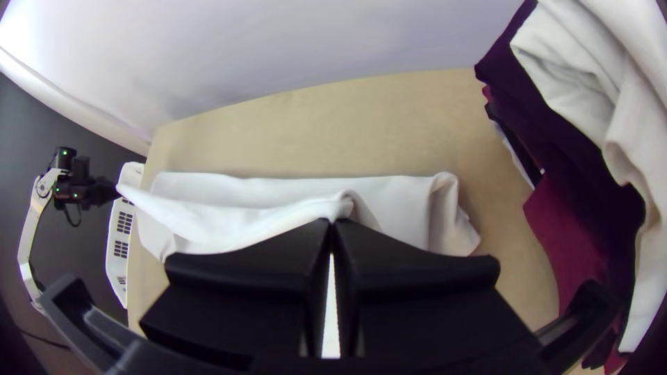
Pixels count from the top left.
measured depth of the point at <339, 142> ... 28.4 centimeters.
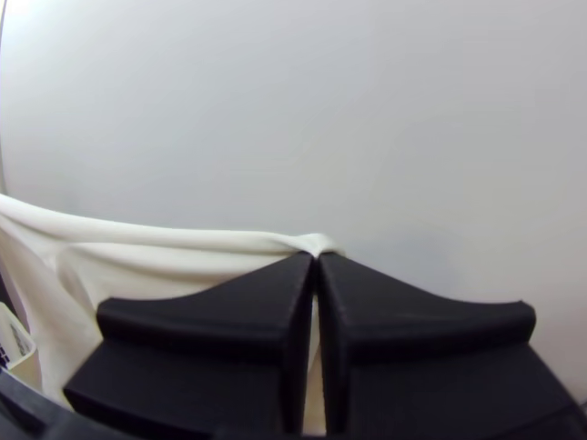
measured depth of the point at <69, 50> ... 46.5 centimeters.
